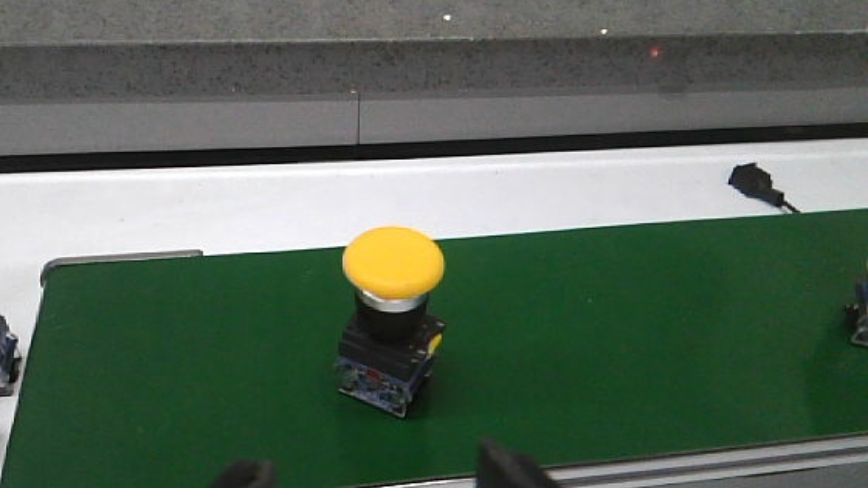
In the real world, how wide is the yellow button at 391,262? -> 37 millimetres
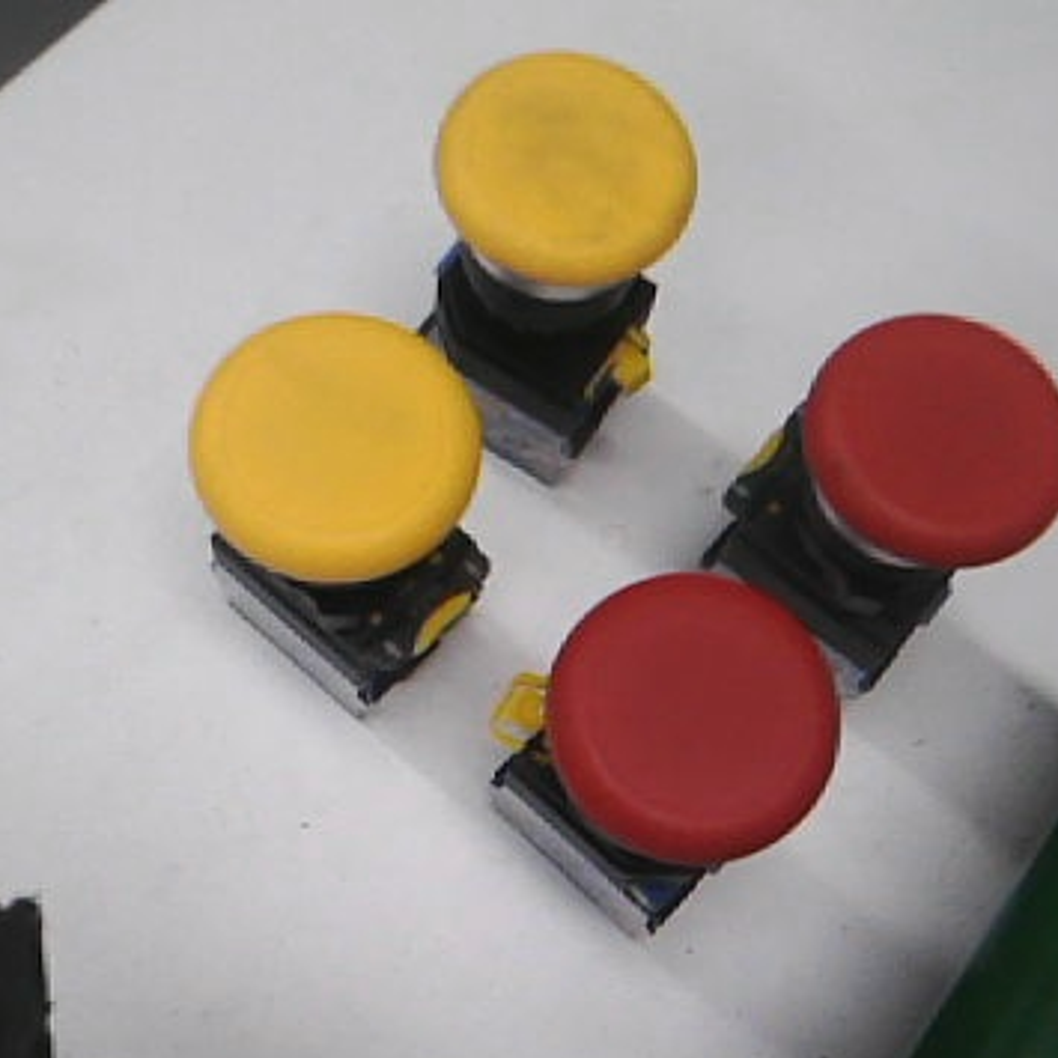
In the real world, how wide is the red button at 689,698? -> 38 millimetres
